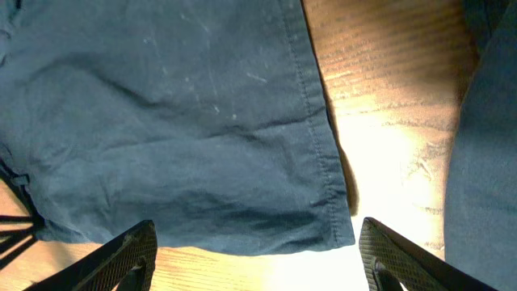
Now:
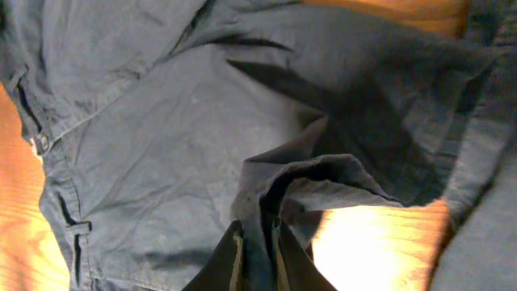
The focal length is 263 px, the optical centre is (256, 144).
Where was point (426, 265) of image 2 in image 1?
[445, 135]
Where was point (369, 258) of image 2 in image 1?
[365, 142]
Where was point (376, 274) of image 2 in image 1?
[378, 161]
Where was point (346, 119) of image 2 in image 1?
out of view
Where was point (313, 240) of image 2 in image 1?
hidden
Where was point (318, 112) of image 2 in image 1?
out of view
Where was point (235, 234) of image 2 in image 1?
on the gripper
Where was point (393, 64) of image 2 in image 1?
out of view
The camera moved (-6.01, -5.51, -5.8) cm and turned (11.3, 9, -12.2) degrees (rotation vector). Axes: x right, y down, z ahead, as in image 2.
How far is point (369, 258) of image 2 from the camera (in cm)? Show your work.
In image 1: (365, 142)
Lens distortion: small
Without the rotation = (365, 142) rotated by (-11.3, -9, 12.2) degrees = (314, 211)
Shift in x = 314 - 369 = -55 px
Pixels from centre = 314 - 256 = 58 px
Depth = (focal length * move right - pixels from centre * move ahead) / shift = (263 * (-6.01) - 58 * (-5.8)) / (-55) = (-1580.63 - (-336.4)) / (-55) = -1244.23 / (-55) = 22.6 cm
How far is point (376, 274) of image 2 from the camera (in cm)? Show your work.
In image 1: (378, 161)
Lens distortion: small
Without the rotation = (378, 161) rotated by (-11.3, -9, 12.2) degrees = (323, 233)
Shift in x = 323 - 376 = -53 px
Pixels from centre = 323 - 256 = 67 px
Depth = (focal length * move right - pixels from centre * move ahead) / shift = (263 * (-6.01) - 67 * (-5.8)) / (-53) = (-1580.63 - (-388.6)) / (-53) = -1192.03 / (-53) = 22.5 cm
